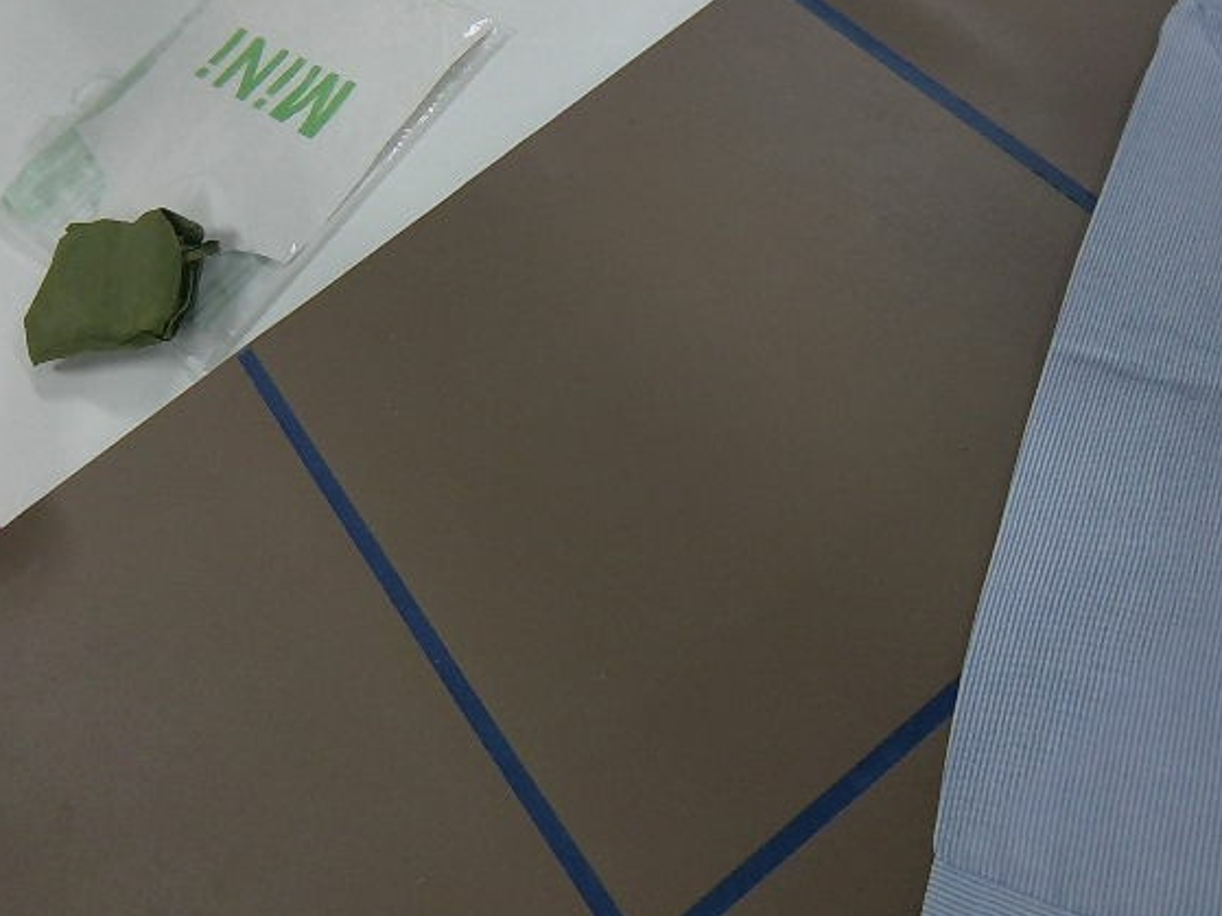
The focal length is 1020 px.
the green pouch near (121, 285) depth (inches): 28.6
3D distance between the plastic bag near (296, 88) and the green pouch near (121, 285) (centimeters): 22.4
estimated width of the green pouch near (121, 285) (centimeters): 12.3
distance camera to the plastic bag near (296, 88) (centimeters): 83.3
